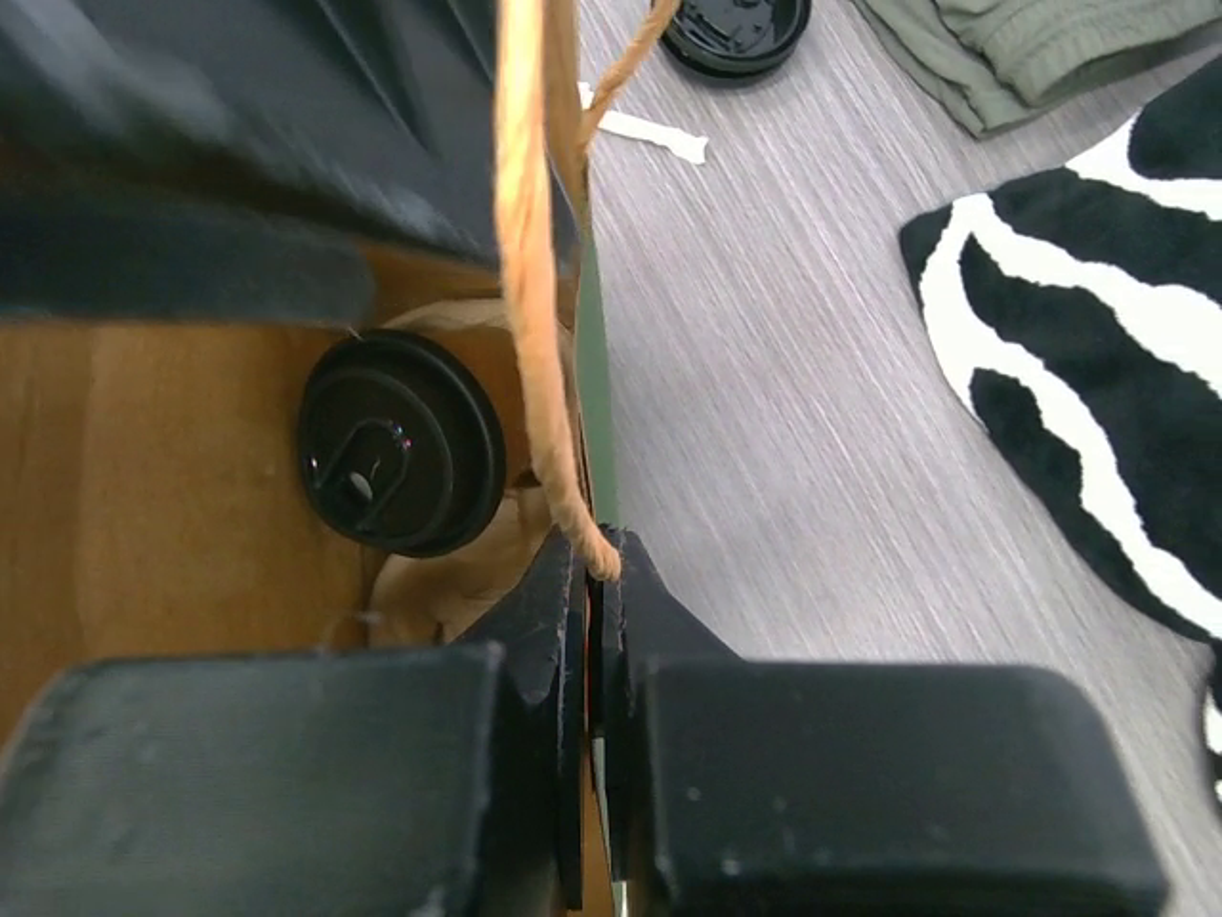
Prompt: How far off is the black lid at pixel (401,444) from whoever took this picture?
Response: 271 millimetres

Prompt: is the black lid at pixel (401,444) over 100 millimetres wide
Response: No

